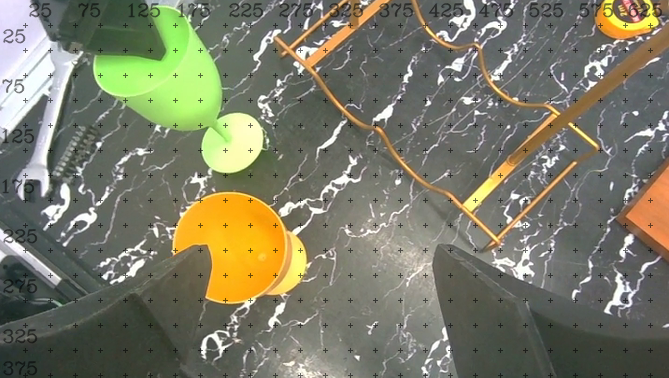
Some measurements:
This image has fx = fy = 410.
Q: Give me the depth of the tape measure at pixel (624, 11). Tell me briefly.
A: Roughly 0.486 m.
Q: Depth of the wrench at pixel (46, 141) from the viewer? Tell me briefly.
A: Maybe 0.491 m.
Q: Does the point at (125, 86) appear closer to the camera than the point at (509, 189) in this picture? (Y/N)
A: Y.
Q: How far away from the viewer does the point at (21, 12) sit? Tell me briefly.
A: 0.538 m or so.
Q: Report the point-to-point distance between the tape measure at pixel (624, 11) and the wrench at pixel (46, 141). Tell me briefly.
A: They're about 0.714 m apart.
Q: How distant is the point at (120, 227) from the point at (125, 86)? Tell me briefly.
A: It comes to 0.202 m.
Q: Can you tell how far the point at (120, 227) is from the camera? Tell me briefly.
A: The depth is 0.468 m.
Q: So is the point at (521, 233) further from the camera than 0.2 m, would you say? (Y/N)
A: Y.
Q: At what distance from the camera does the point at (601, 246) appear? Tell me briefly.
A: I'd estimate 0.441 m.
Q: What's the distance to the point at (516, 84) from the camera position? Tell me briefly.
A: 0.491 m or so.
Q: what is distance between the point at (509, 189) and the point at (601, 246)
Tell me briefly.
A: Straight line: 0.113 m.
